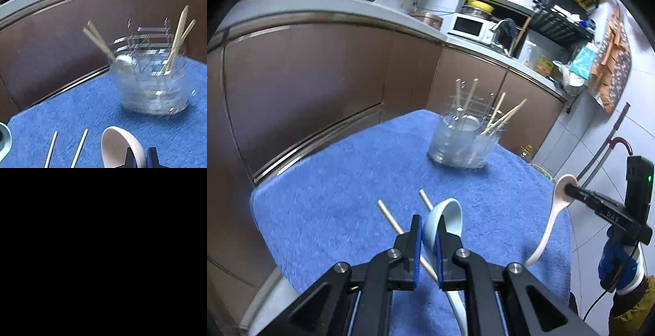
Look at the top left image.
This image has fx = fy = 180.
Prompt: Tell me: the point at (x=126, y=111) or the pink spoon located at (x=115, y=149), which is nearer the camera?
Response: pink spoon located at (x=115, y=149)

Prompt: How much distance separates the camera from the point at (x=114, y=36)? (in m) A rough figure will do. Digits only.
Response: 0.68

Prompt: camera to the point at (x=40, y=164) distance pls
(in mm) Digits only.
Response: 303

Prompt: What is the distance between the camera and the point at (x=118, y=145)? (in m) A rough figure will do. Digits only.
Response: 0.12

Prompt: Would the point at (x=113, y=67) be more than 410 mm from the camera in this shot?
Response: No.

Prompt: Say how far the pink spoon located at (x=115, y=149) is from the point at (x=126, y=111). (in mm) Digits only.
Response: 243

